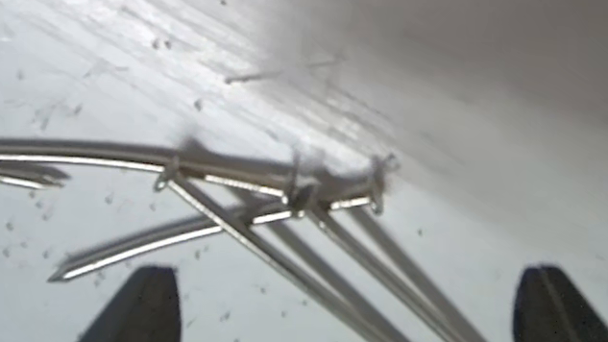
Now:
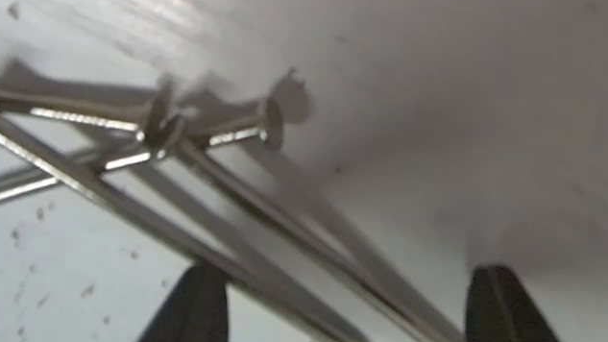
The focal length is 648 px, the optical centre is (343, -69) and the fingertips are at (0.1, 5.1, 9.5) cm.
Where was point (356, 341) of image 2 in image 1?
out of view
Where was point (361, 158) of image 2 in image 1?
[438, 225]
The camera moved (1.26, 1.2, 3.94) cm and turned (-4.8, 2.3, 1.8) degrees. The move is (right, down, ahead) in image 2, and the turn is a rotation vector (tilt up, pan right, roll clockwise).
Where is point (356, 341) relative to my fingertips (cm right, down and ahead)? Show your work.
Match in image 1: out of view, so can't triangulate
Estimated depth ≈ 10.9 cm
Right of the camera ≈ 0.2 cm
Down from the camera ≈ 6.4 cm
Offset = (right, down, depth) - fingertips = (0.2, 6.4, 10.9) - (0.1, 5.1, 9.5) = (0.1, 1.3, 1.4) cm
Between the fingers? no
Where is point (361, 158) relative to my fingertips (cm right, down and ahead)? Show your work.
Match in image 1: (438, 225)
Lens distortion: small
Without the rotation = (438, 225) rotated by (4.8, -2.3, -1.8) degrees = (417, 158)
Disparity in x = 417 - 361 = 56 px
Pixels from centre = 417 - 343 = 74 px
Depth = (focal length · move right - pixels from centre · move ahead) / disparity = (648 · 1.26 - 74 · 3.94) / 56 = (816.48 - 291.56) / 56 = 524.92 / 56 = 9.4 cm
Right of the camera ≈ 0.3 cm
Down from the camera ≈ 3.1 cm
Offset = (right, down, depth) - fingertips = (0.3, 3.1, 9.4) - (0.1, 5.1, 9.5) = (0.2, -2.0, -0.1) cm
Between the fingers? no
